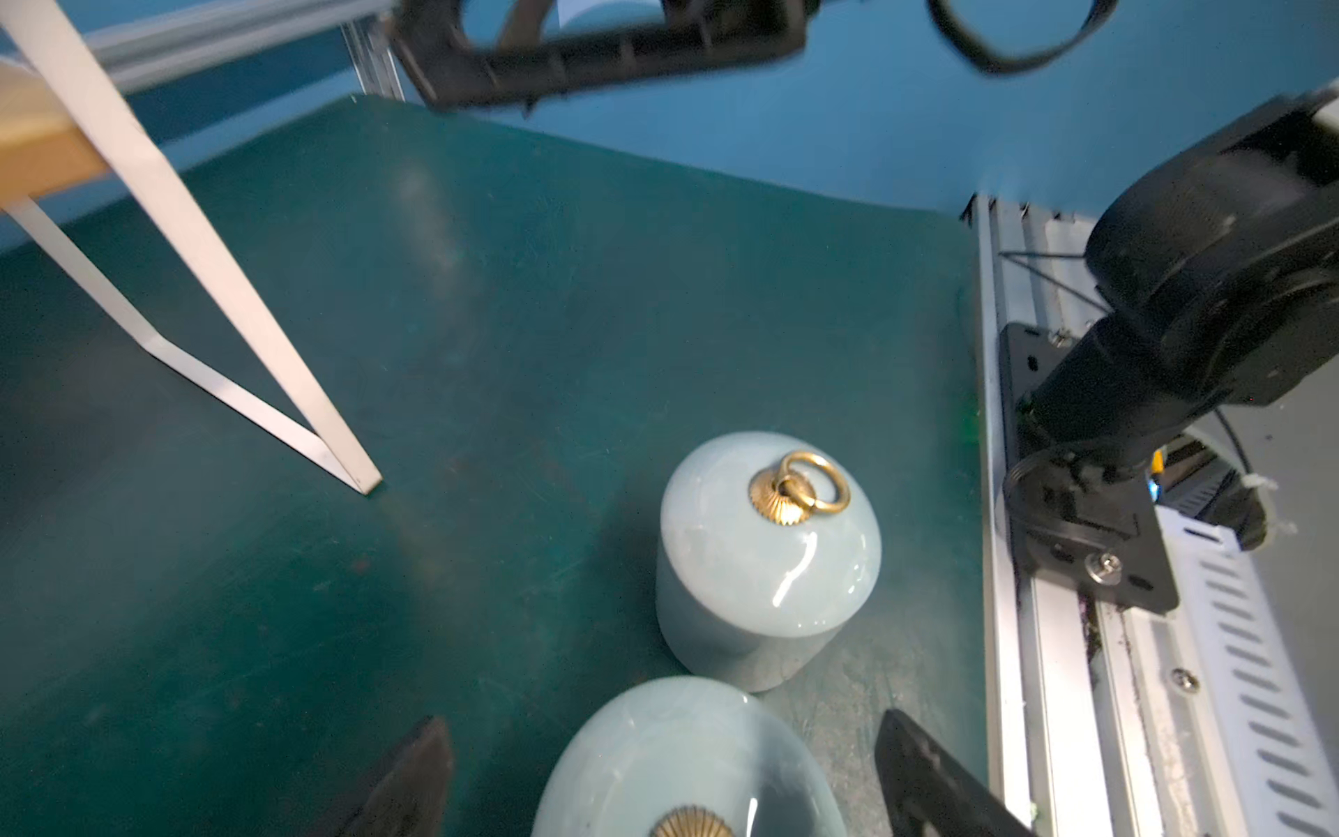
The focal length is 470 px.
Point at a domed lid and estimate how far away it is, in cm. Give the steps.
Position in the image: (783, 579)
Edges: (714, 613), (827, 457)
Size in the image = sqrt((827 - 714)^2 + (613 - 457)^2) = 193 px
True size: about 5.7 cm
Depth = focal length * true size / size in the image = 470 * 5.7 / 193 = 13.9 cm
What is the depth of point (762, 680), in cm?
17.3
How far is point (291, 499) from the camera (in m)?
0.225
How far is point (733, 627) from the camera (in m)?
0.137
